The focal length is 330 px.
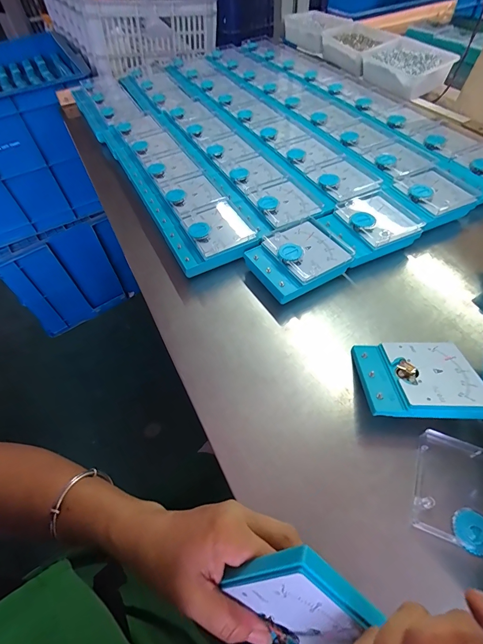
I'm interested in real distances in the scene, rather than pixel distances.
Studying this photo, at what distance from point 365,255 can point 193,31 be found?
1.024 metres

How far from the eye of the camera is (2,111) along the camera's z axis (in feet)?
2.813

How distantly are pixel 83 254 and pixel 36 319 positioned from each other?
0.346m

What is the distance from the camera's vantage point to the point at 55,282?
1213 mm

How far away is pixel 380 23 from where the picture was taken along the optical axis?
1096 millimetres

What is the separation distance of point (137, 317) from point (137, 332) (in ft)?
0.206

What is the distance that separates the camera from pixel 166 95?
76.8 cm

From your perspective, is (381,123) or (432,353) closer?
(432,353)

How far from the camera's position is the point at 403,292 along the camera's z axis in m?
0.435

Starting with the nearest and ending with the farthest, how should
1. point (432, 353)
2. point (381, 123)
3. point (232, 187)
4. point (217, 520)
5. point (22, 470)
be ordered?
point (217, 520)
point (22, 470)
point (432, 353)
point (232, 187)
point (381, 123)

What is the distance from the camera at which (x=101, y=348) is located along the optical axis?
4.634 ft

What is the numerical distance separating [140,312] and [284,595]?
1.306m

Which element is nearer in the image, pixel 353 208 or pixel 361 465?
pixel 361 465

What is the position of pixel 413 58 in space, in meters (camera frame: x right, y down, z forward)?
(0.358, -0.550, 0.684)

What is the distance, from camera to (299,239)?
1.495 feet

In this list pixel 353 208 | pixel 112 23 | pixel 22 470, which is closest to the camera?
pixel 22 470

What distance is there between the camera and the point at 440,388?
1.035ft

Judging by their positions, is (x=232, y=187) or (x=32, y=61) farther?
(x=32, y=61)

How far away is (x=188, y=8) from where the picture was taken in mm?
950

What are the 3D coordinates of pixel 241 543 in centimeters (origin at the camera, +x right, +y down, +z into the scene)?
(0.0, 14.6, 21.6)

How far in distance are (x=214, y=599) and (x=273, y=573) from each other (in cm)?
5.6

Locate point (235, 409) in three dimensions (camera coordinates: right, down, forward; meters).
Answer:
(-0.007, 0.096, 0.360)

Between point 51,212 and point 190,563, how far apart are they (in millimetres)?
1232
